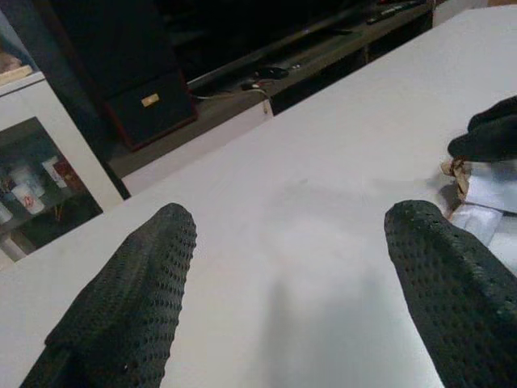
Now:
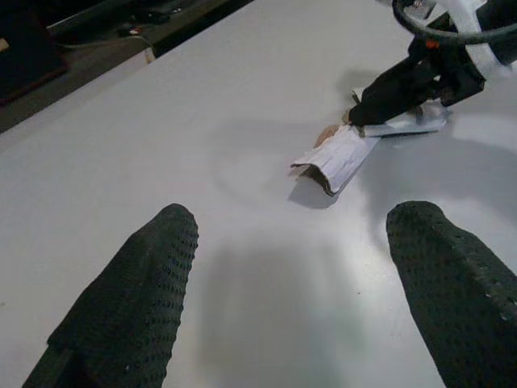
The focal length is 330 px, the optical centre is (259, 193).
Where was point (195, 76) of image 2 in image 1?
[312, 131]
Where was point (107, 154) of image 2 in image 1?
[227, 198]
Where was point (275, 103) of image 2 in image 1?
[392, 162]
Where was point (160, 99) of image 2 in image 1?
[278, 151]
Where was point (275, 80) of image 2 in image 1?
[393, 139]
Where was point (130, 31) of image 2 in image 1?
[252, 85]
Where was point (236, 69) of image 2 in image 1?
[353, 126]
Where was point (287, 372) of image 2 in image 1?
out of view
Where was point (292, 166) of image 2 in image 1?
hidden
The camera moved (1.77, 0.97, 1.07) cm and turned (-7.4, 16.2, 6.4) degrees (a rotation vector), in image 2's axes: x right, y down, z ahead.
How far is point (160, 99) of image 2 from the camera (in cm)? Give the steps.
Same point in image 1: (278, 151)
Lens distortion: small
With the camera's turn undone = (278, 151) rotated by (7.4, -16.2, -6.4) degrees = (175, 108)
Disparity in x = 175 - 160 = 15 px
Pixels from centre = 175 - 259 = -84 px
Depth = (focal length * move right - pixels from centre * move ahead) / disparity = (330 * 1.77 - (-84) * 1.07) / 15 = (584.1 - (-89.88)) / 15 = 673.98 / 15 = 44.9 cm
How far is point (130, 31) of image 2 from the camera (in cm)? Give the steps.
Same point in image 1: (252, 85)
Lens distortion: small
With the camera's turn undone = (252, 85) rotated by (7.4, -16.2, -6.4) degrees = (136, 35)
Disparity in x = 136 - 130 = 6 px, too small to triangulate
Depth by eye ≈ 95.0 cm
